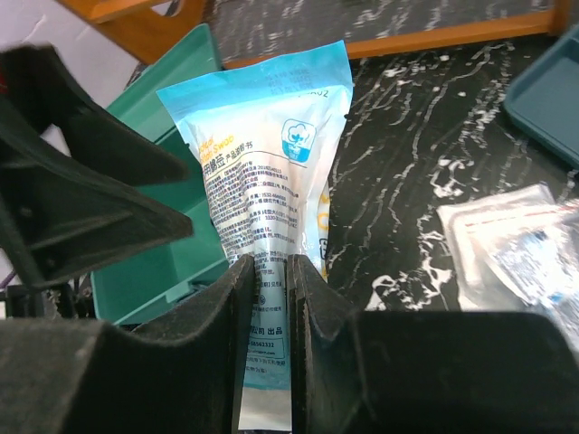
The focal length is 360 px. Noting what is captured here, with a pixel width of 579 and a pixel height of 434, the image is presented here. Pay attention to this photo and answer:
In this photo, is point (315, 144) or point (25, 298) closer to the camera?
point (315, 144)

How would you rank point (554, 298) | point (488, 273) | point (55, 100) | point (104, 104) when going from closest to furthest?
point (55, 100) < point (554, 298) < point (488, 273) < point (104, 104)

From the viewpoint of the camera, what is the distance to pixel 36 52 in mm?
210

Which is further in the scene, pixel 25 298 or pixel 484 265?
pixel 25 298

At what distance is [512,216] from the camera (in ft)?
1.008

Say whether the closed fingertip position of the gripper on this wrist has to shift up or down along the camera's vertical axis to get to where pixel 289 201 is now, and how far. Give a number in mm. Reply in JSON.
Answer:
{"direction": "up", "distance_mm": 25}

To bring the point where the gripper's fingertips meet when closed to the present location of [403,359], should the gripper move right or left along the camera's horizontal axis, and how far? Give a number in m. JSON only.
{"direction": "right", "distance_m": 0.018}

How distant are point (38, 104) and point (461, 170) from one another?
34.4 centimetres

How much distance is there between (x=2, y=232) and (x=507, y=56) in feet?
1.391

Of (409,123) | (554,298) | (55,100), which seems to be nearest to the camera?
(55,100)

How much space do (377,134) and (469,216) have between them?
0.430 feet

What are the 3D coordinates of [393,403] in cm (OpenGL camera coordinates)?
(0.9, -1.5, -2.9)

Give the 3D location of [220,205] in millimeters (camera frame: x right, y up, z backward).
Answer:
(-31, 7, -159)

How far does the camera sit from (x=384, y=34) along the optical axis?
1.353 ft

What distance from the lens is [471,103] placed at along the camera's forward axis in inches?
13.82

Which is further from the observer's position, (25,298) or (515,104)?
(25,298)

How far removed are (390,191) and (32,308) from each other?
417mm

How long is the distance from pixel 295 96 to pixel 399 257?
0.246 meters

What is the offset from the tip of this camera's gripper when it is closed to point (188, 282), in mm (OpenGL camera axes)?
(-80, -37, -160)

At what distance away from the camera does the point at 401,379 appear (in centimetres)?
3.0

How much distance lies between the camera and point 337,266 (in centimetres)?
38.0

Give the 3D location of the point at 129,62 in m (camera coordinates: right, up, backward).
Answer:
(-0.289, 0.284, -0.635)

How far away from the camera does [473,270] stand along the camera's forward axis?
0.314m

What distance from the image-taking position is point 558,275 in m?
0.255

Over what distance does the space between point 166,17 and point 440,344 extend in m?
0.606

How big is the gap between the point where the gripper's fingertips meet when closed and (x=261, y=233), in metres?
0.015

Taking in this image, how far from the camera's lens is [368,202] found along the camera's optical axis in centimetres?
38.0
